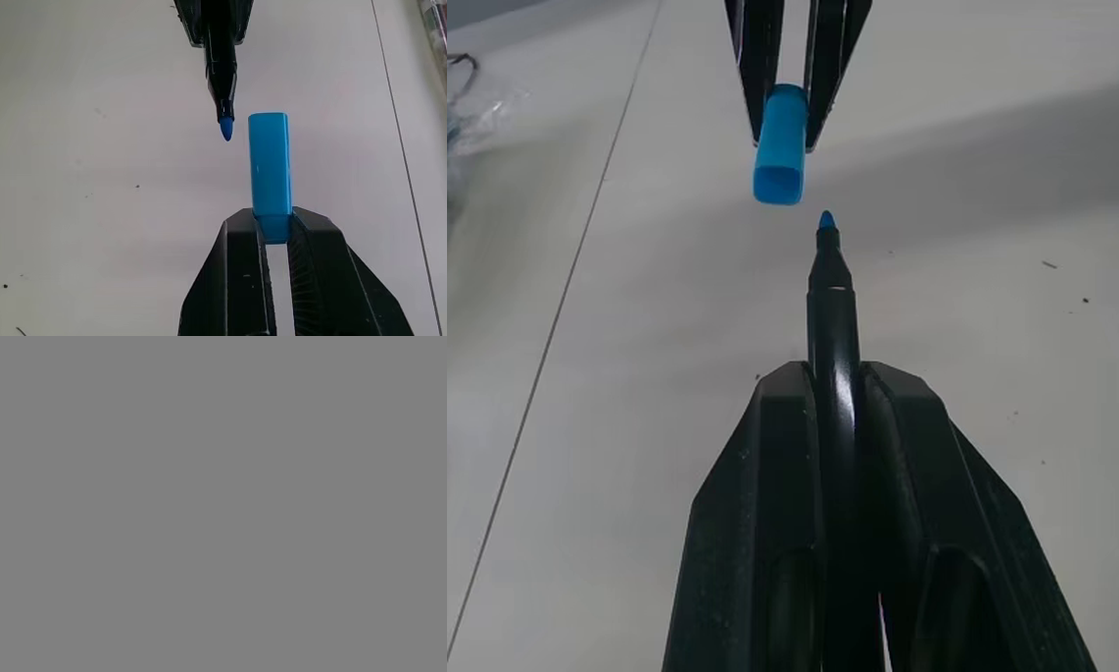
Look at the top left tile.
The true width of the cap near x=269, y=176 is 1.0 centimetres.
At full length, the cap near x=269, y=176 measures close to 3.5 centimetres.
Seen from the camera, the cap near x=269, y=176 lies at a depth of 9.9 centimetres.
